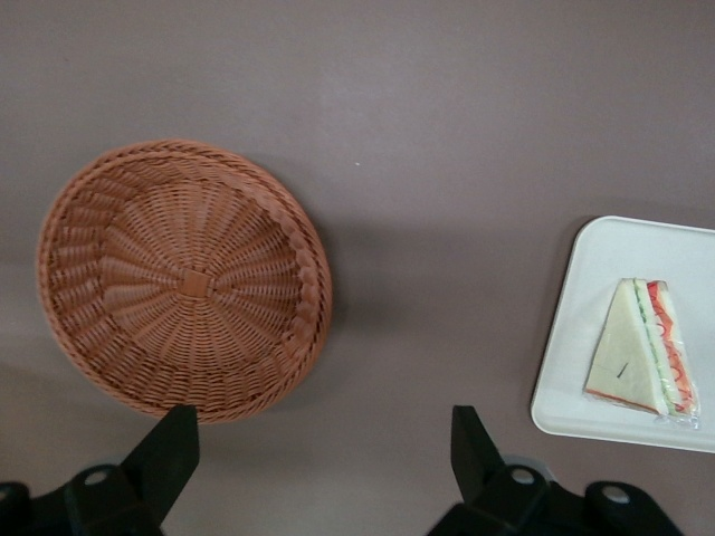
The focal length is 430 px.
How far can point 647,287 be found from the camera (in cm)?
47.2

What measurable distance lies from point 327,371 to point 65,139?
0.37 meters

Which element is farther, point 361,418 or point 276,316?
point 361,418

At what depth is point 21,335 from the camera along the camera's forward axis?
0.50m

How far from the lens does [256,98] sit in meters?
0.43

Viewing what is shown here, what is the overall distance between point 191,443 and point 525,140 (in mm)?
418

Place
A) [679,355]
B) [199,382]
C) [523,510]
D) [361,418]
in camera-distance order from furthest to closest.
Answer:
[361,418], [199,382], [679,355], [523,510]

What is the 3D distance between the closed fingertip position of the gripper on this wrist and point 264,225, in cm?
31.8

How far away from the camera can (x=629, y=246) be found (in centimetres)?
46.6

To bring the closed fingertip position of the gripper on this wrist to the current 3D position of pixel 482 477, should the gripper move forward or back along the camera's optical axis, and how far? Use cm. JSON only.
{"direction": "back", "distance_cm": 5.1}

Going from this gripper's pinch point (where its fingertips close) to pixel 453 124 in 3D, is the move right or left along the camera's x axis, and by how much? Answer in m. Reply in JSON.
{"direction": "right", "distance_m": 0.106}

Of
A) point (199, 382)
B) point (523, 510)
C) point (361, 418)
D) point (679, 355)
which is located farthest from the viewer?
point (361, 418)

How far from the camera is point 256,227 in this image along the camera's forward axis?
45.1 centimetres

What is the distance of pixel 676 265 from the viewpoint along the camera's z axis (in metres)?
0.47

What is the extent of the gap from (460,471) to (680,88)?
0.48 m

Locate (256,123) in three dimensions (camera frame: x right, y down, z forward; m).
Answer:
(-0.105, -0.152, 0.437)

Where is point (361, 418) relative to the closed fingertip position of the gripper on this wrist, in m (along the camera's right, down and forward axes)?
(0.013, 0.122, 0.360)

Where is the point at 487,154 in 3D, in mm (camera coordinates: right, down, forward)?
(131, -123, 444)

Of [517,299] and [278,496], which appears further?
[278,496]

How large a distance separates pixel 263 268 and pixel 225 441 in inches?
9.20

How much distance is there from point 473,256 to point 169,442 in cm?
39.5

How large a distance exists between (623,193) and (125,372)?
56.8 centimetres

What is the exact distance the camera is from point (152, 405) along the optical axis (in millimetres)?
463

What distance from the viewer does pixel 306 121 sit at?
0.44m

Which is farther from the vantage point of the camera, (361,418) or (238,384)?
(361,418)

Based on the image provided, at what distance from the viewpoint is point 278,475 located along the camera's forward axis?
54.6 cm

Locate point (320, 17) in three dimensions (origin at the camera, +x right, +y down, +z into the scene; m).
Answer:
(-0.039, -0.246, 0.412)
